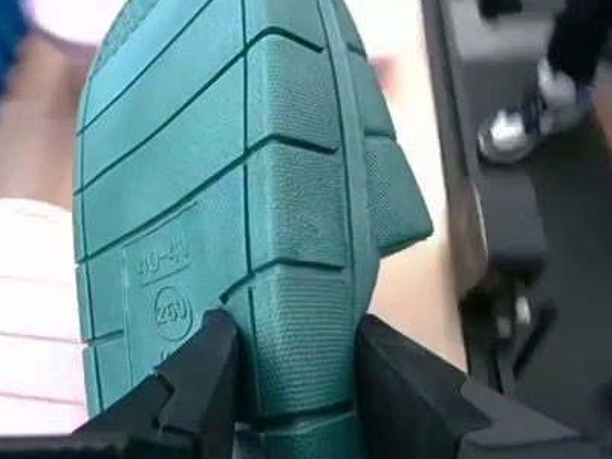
Which is nearest the camera out of the surface at column 23, row 173 and the green slide located at column 244, row 182?
The green slide located at column 244, row 182
Quick check: how far is the green slide located at column 244, row 182 from the surface at column 358, row 130?
27 millimeters
How far is the surface at column 136, row 374 from me, looking through this camera?
120 millimeters
Camera distance of the surface at column 314, row 29?
106 millimeters
depth check: the surface at column 485, row 419 vs the surface at column 358, row 130, which is farther
The surface at column 358, row 130
